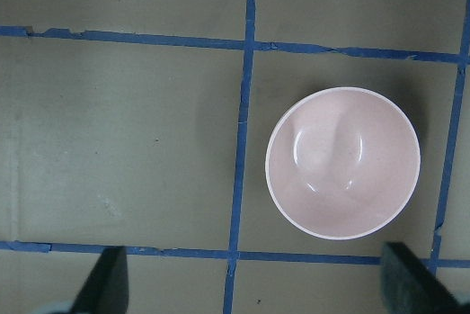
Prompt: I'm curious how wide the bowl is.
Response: For the bowl, the width is 14.7 cm.

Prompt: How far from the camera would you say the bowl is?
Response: Measured from the camera, the bowl is 45.9 cm away.

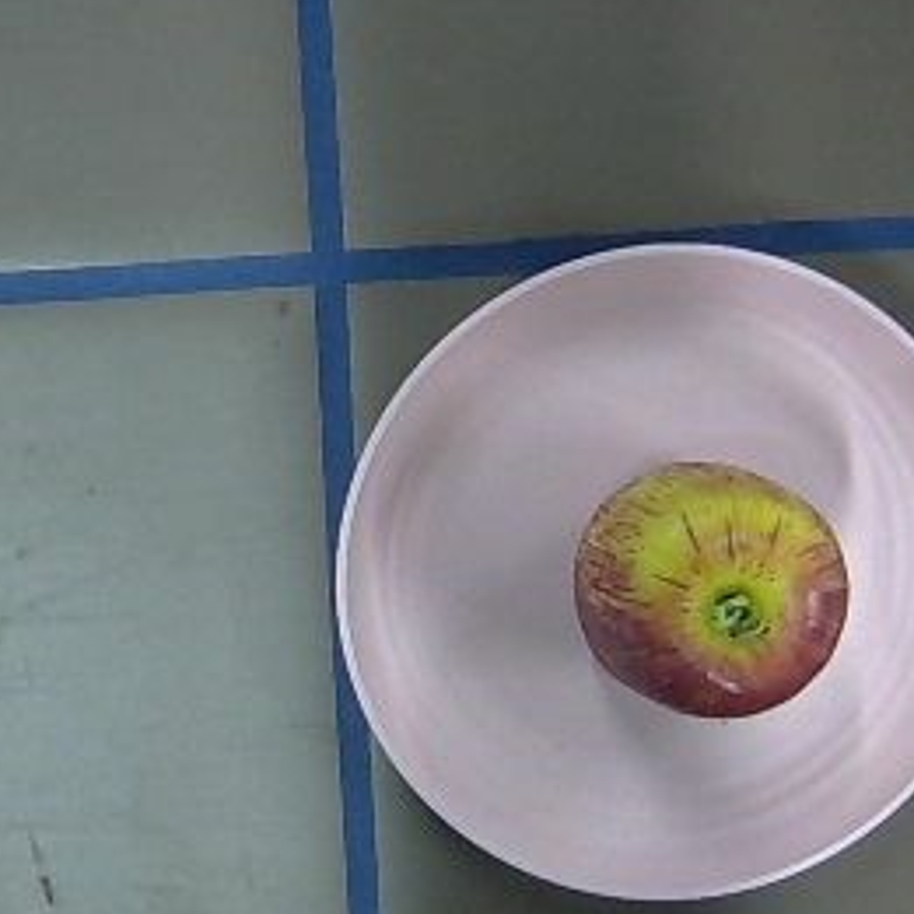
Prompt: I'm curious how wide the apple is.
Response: For the apple, the width is 7.2 cm.

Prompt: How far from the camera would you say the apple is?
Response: Measured from the camera, the apple is 43.7 cm away.

